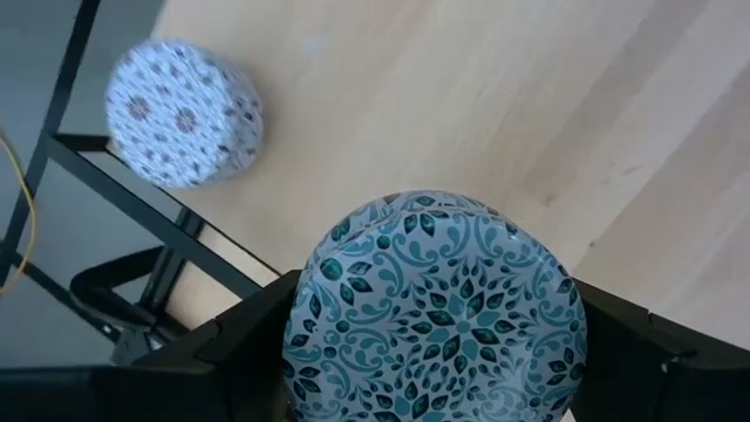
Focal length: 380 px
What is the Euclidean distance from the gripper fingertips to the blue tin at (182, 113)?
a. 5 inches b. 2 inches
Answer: a
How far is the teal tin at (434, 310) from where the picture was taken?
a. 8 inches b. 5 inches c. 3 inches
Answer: c
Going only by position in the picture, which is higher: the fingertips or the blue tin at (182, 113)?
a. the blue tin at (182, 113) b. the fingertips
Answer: a
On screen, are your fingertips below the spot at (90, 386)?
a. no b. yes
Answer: a
